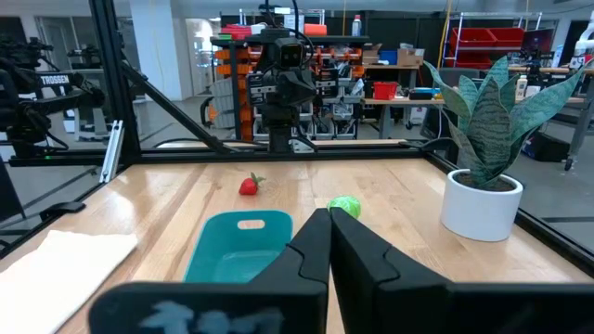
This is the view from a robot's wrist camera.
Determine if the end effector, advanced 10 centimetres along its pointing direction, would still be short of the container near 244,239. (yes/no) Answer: yes
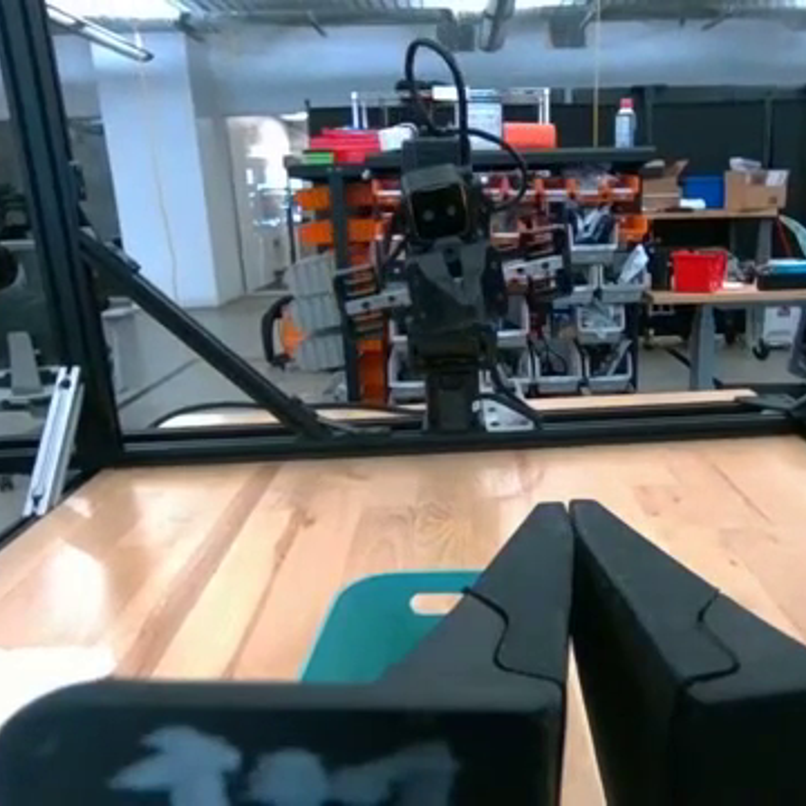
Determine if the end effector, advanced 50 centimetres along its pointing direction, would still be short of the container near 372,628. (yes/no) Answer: no
